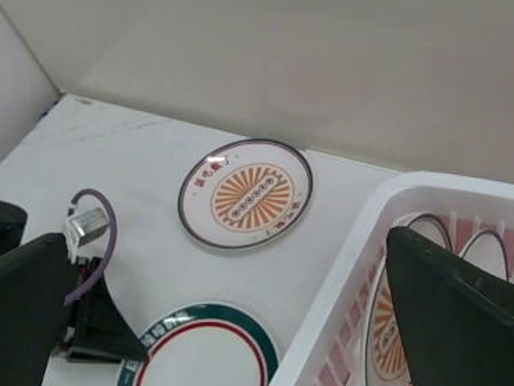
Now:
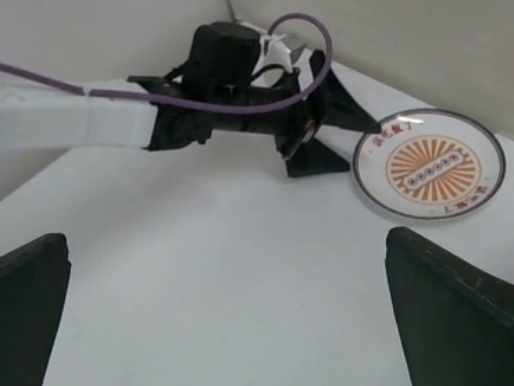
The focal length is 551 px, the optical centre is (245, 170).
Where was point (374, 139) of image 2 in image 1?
[196, 181]
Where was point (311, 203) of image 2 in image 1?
[147, 257]
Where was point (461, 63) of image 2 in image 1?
[254, 94]
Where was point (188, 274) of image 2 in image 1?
hidden
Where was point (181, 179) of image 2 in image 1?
hidden
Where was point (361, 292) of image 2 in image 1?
[202, 332]
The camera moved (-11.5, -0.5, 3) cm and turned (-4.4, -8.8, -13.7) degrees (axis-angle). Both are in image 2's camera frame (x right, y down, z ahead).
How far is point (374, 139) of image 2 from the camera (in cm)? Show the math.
In image 1: (196, 181)
Lens distortion: small
Corrected for the turn = (196, 181) rotated by (4.4, 8.8, 13.7) degrees = (284, 137)
Parallax in x = 284 − 374 = -90 px
Pixels from centre = 284 − 245 = 39 px
Depth = (focal length × move right − pixels from centre × move ahead) ÷ parallax = (551 × (-11.5) − 39 × 3) ÷ (-90) = (-6336.5 − 117) ÷ (-90) = -6453.5 ÷ (-90) = 71.7 cm
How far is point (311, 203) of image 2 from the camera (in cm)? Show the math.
In image 1: (147, 257)
Lens distortion: small
Corrected for the turn = (147, 257) rotated by (4.4, 8.8, 13.7) degrees = (220, 198)
Parallax in x = 220 − 311 = -91 px
Pixels from centre = 220 − 245 = -25 px
Depth = (focal length × move right − pixels from centre × move ahead) ÷ parallax = (551 × (-11.5) − (-25) × 3) ÷ (-91) = (-6336.5 − (-75)) ÷ (-91) = -6261.5 ÷ (-91) = 68.8 cm
